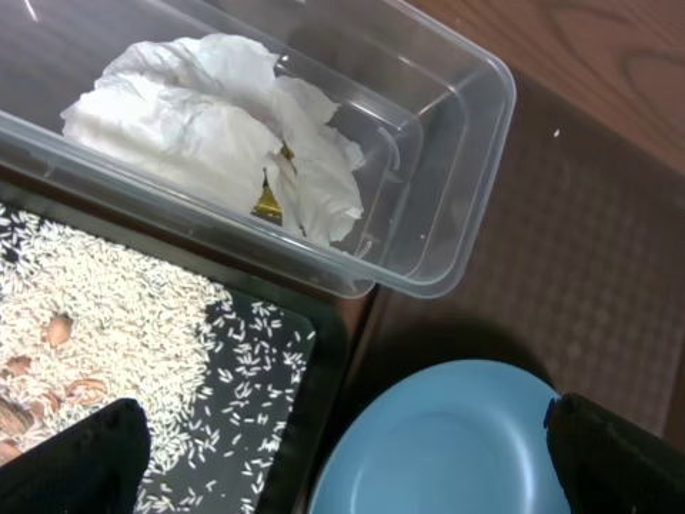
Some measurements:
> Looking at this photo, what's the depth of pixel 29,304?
Seen from the camera, pixel 29,304 lies at a depth of 0.251 metres.
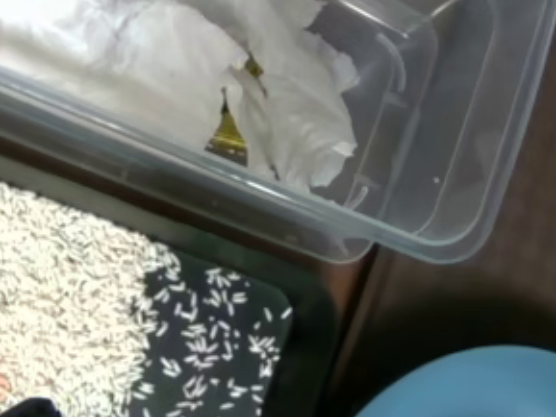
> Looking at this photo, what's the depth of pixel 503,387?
Seen from the camera, pixel 503,387 lies at a depth of 0.301 metres.
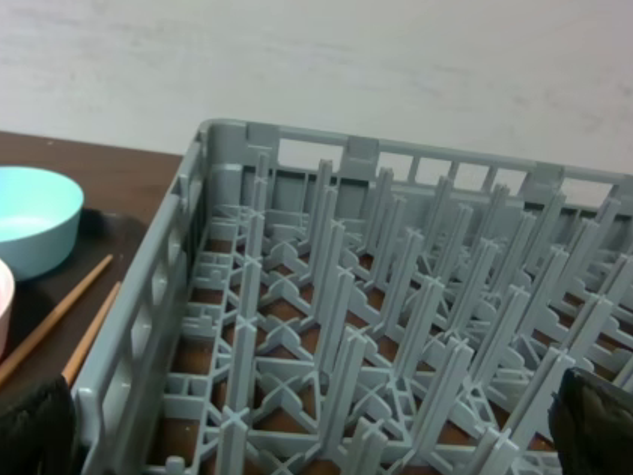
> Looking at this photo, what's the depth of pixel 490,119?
Seen from the camera, pixel 490,119 lies at a depth of 0.580 metres.
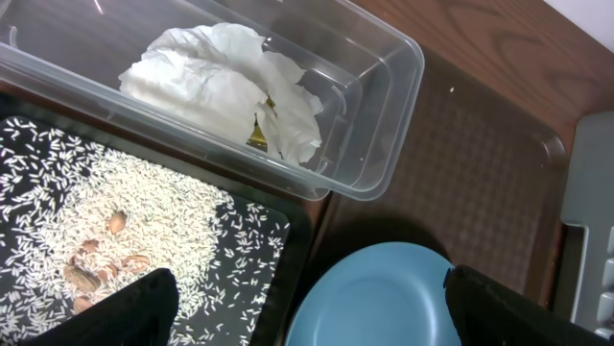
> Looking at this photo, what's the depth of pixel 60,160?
Seen from the camera, pixel 60,160 lies at a depth of 0.245 metres.
